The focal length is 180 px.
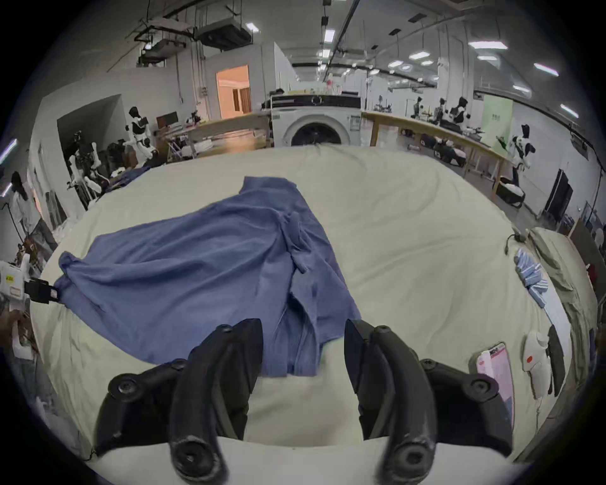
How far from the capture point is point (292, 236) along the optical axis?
241 mm

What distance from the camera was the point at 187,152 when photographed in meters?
2.91

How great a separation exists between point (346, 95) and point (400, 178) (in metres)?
0.85

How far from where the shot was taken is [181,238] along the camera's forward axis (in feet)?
0.85

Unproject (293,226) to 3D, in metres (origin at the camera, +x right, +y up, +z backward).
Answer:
(-0.013, 0.022, -0.247)

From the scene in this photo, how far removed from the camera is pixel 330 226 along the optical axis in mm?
297

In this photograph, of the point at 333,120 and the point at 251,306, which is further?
the point at 333,120

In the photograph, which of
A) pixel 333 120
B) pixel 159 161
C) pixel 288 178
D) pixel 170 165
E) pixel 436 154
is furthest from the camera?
pixel 436 154

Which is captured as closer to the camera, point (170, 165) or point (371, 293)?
point (371, 293)

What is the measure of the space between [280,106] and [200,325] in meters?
1.23

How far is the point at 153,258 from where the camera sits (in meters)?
0.23

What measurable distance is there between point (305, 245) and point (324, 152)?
537 mm

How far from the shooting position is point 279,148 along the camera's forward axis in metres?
0.73

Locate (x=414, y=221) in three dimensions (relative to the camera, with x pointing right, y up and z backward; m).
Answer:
(0.220, 0.042, -0.307)

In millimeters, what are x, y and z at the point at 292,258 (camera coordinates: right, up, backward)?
(-13, -21, -230)

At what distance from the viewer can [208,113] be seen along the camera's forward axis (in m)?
4.44

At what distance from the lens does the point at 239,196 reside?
0.30 metres

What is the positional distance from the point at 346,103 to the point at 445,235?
1066 mm

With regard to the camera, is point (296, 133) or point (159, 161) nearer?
point (296, 133)

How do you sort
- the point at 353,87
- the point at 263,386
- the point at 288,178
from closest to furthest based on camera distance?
the point at 263,386, the point at 288,178, the point at 353,87

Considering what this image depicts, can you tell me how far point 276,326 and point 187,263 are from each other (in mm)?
156

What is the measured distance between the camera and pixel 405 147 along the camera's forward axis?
3337 mm

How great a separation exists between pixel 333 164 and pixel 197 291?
500 mm
